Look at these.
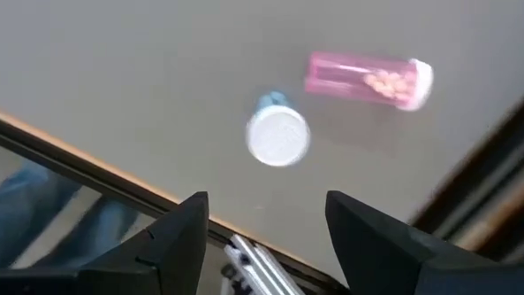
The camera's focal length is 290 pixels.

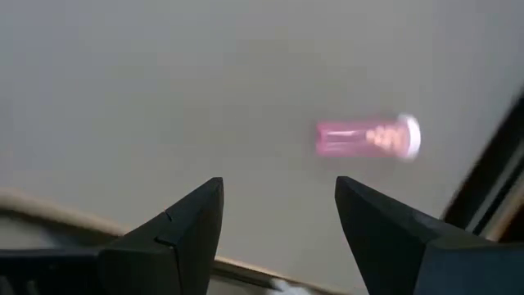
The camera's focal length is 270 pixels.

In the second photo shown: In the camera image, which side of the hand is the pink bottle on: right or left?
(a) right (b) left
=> (a)
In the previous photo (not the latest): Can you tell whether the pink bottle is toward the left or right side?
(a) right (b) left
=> (a)
